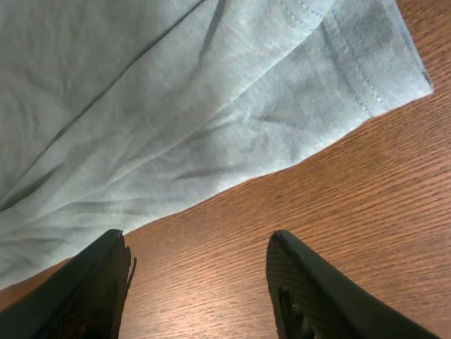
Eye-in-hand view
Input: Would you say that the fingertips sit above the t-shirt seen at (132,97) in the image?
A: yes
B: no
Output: B: no
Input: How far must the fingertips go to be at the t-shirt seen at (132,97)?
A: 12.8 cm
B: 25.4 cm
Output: A: 12.8 cm
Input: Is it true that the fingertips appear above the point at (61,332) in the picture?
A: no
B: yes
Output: B: yes
